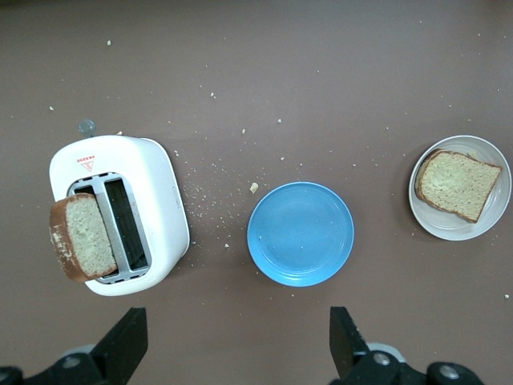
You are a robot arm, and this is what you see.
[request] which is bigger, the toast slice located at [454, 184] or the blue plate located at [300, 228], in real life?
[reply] the blue plate
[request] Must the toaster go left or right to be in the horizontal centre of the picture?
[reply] right
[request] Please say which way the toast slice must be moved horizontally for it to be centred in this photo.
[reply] left
